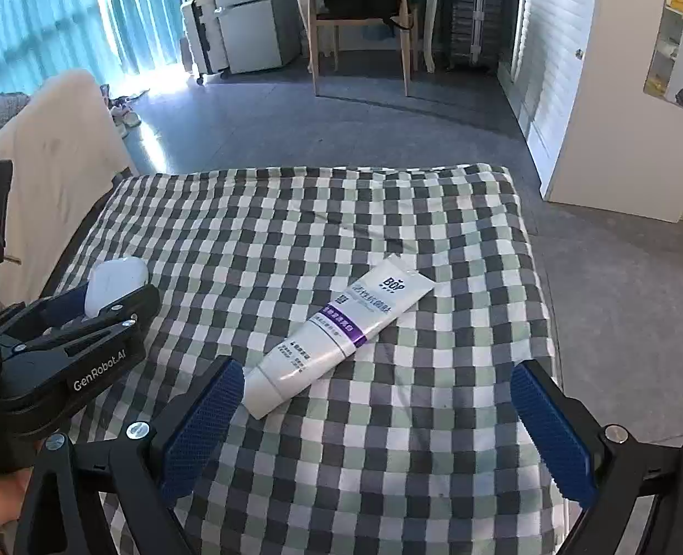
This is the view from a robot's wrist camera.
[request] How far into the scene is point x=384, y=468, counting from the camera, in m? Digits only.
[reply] 0.127
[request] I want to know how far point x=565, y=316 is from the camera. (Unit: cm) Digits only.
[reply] 68.9
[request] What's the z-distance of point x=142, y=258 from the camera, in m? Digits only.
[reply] 0.225
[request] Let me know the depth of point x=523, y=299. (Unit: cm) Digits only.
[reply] 15.6
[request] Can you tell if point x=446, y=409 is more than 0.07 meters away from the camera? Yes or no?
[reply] Yes.
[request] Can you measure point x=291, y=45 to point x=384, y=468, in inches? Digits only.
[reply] 95.5
